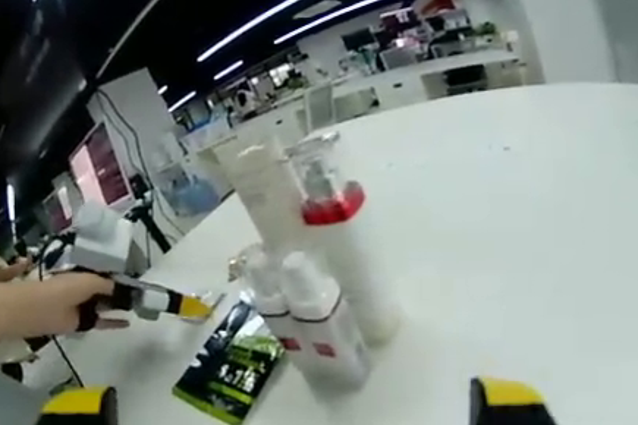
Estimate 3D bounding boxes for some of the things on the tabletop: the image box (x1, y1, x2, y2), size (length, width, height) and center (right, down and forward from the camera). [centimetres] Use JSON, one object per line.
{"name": "clear bottle", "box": [280, 251, 371, 388], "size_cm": [5.2, 2.0, 11.3], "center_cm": [0.2, 8.4, 18.8]}

